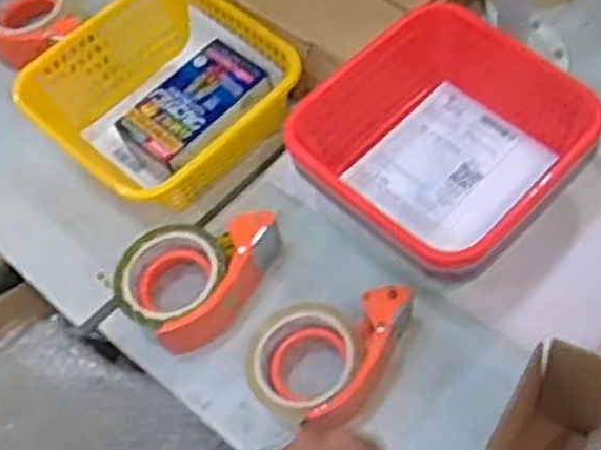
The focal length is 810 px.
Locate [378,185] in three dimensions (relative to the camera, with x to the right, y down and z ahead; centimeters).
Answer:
(7.6, -3.8, 78.2)

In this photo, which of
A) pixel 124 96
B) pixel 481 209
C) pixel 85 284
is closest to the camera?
pixel 481 209

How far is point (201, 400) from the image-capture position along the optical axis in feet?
2.453

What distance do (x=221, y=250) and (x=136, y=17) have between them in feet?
1.023

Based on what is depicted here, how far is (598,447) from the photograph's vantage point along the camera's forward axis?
0.587 metres

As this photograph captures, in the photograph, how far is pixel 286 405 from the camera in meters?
0.679

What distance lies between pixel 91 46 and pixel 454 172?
0.416m

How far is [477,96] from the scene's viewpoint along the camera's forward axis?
31.04 inches

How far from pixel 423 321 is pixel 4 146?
0.495m

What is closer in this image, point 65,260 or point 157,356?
point 157,356

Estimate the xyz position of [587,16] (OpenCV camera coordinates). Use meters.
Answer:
(0.329, -0.241, 0.899)

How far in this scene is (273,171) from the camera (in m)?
0.858

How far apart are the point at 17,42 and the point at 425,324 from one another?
53.4 cm

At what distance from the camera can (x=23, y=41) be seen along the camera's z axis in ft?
3.062

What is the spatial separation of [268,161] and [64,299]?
23.7cm

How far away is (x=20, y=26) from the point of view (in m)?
0.974

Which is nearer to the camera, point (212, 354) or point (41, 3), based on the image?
point (212, 354)

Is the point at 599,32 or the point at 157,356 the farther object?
the point at 599,32

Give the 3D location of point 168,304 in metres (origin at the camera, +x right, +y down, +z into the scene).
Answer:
(-0.120, 0.076, 0.802)

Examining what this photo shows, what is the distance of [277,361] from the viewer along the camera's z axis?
70.8cm

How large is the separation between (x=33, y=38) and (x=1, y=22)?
61 mm

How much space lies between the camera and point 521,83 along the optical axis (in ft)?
2.432

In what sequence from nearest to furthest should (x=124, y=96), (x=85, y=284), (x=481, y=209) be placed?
(x=481, y=209)
(x=85, y=284)
(x=124, y=96)
